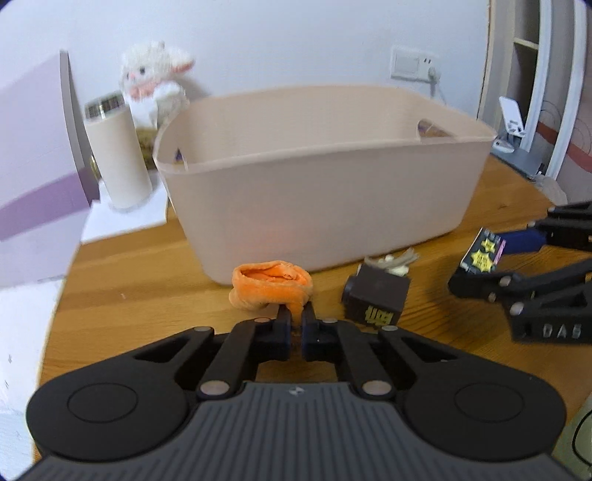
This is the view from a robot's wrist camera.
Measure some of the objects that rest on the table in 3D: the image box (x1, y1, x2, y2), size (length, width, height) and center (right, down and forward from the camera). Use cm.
small black box: [341, 264, 410, 327]; [4.3, 3.3, 3.3]; [5.8, 4.6, 19.7] cm

